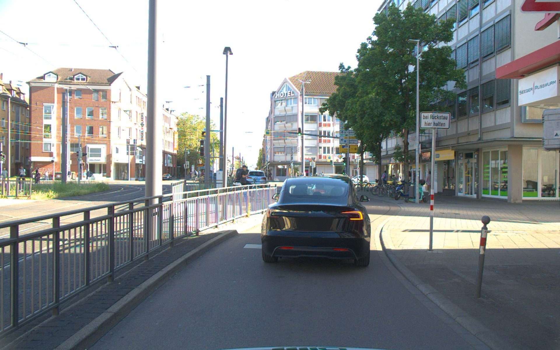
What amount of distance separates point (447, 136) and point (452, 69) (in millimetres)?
7858

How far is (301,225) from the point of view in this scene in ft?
23.9

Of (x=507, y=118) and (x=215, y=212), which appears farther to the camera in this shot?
(x=507, y=118)

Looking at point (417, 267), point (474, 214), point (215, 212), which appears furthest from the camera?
point (474, 214)

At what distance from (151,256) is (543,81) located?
7.55 m

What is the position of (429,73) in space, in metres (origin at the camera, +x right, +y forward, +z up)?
(8.46, 27.55, 5.51)

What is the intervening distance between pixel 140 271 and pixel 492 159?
26.0 m

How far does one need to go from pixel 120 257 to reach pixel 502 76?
7830 mm

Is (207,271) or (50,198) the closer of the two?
(207,271)

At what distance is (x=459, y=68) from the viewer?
107 ft

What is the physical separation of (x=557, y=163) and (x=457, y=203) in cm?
954

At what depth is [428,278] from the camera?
272 inches

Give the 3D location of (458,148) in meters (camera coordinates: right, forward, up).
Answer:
(11.17, 30.29, 1.45)

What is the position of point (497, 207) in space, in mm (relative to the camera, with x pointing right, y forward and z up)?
(10092, 22365, -1615)

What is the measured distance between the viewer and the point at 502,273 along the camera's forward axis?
23.5 ft

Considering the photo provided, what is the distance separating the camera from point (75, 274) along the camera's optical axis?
4.88 meters

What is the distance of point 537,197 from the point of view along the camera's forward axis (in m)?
25.7

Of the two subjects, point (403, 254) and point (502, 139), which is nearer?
point (403, 254)

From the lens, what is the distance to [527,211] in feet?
67.1

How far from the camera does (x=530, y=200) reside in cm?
2564

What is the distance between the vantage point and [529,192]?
2571cm

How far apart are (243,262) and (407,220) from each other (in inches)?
335

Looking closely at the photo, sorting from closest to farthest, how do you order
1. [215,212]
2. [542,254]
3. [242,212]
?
[542,254], [215,212], [242,212]
